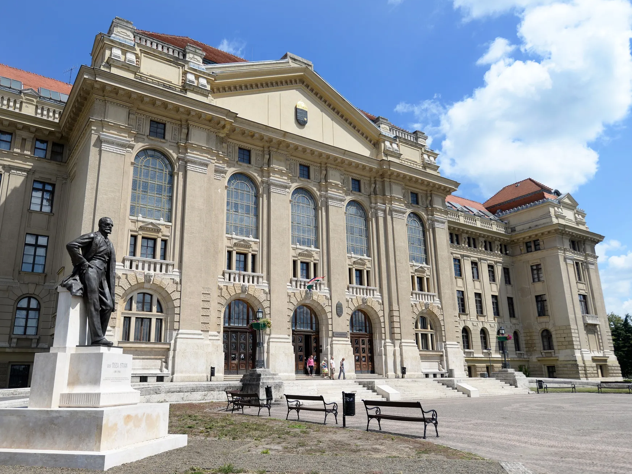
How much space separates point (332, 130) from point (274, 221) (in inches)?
387

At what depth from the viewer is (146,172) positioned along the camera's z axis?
27306 mm

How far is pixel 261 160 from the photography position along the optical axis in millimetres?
32568

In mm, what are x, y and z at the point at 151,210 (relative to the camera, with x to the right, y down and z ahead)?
(-9163, -1493, 27041)

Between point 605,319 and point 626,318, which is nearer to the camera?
point 605,319

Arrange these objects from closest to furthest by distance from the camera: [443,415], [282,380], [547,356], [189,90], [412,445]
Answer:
1. [412,445]
2. [443,415]
3. [282,380]
4. [189,90]
5. [547,356]

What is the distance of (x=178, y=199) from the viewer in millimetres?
27760

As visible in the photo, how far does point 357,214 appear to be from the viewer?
121ft

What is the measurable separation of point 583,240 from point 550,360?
13603 millimetres

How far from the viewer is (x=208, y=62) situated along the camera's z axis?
34.9 meters

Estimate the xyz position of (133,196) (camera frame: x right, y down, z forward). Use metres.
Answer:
(-10.01, -2.20, 26.59)

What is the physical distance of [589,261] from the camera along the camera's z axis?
2094 inches

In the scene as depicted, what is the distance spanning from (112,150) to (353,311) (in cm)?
1855

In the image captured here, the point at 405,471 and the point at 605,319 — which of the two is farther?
the point at 605,319

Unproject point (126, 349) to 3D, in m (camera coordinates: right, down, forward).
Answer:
(-9.50, 5.61, 24.26)

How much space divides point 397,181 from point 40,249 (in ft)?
83.8

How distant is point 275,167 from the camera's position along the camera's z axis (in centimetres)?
3254

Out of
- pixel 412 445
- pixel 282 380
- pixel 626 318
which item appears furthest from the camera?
pixel 626 318

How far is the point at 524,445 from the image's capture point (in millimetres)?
11963

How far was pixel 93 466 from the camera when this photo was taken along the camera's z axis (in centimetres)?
799

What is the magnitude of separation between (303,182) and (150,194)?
36.4 feet

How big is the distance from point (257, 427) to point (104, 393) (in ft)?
18.6
